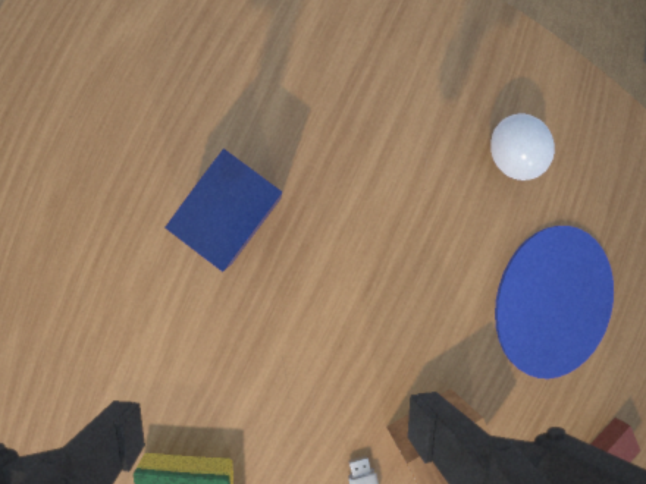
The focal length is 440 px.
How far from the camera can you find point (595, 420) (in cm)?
27.8

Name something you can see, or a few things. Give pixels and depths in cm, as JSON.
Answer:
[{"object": "coaster", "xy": [554, 301], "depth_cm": 26.4}, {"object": "block", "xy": [223, 210], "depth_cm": 19.3}, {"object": "plug", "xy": [363, 480], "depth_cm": 24.7}, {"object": "ball", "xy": [521, 147], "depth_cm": 22.4}]

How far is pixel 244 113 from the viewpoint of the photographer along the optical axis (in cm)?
24.1

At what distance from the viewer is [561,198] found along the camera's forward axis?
0.267 metres

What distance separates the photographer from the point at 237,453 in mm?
247

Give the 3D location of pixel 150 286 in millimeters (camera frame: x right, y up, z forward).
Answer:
(-100, -26, 238)

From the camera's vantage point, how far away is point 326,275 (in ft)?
0.819

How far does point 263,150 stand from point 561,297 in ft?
0.709

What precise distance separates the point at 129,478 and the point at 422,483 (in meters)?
0.186

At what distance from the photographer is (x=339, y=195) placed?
0.249 m

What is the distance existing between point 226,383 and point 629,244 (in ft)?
0.991

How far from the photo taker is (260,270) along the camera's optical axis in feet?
0.805

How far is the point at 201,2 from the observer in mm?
236

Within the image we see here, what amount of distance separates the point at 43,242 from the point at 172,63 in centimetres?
13.6

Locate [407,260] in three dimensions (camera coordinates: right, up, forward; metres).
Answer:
(0.050, -0.011, 0.255)
